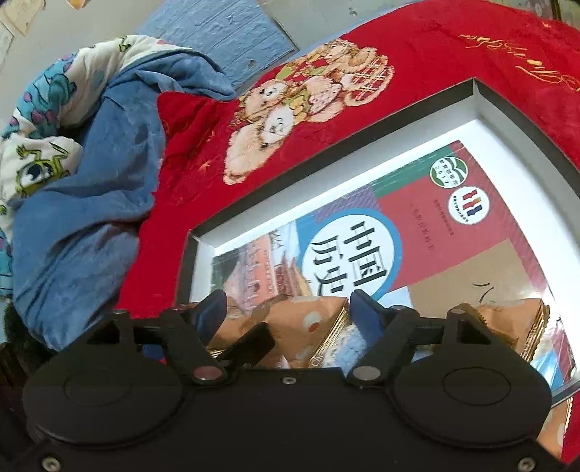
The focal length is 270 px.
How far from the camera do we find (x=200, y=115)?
0.530m

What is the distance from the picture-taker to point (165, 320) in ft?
0.273

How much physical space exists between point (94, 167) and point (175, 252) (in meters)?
0.327

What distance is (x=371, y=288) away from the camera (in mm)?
166

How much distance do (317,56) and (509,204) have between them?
1.463ft

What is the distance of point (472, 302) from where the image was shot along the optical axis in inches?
4.74

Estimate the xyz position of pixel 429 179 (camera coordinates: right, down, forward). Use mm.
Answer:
(103, -36, 177)

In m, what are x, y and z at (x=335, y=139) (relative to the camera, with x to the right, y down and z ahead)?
(0.052, -0.098, 0.283)

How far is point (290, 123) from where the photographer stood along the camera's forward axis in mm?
365

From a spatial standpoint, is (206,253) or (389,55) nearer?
(206,253)

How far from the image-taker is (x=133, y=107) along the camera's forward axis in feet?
1.631

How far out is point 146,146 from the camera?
1.776 feet

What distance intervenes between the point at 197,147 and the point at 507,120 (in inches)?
20.90

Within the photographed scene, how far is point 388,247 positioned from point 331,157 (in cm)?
9.0

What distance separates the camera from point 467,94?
0.539 feet

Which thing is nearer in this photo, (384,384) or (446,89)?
(384,384)

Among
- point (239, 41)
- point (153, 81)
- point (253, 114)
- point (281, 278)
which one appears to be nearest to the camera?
point (281, 278)

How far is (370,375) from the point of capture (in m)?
0.054

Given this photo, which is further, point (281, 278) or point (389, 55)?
point (389, 55)

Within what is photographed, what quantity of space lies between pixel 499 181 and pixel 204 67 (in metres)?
0.660

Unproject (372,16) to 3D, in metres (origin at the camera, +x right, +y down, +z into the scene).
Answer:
(0.259, -0.653, 0.614)

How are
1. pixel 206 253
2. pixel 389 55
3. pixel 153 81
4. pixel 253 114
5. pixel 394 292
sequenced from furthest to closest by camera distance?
1. pixel 153 81
2. pixel 253 114
3. pixel 389 55
4. pixel 206 253
5. pixel 394 292

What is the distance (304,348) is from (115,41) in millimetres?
800
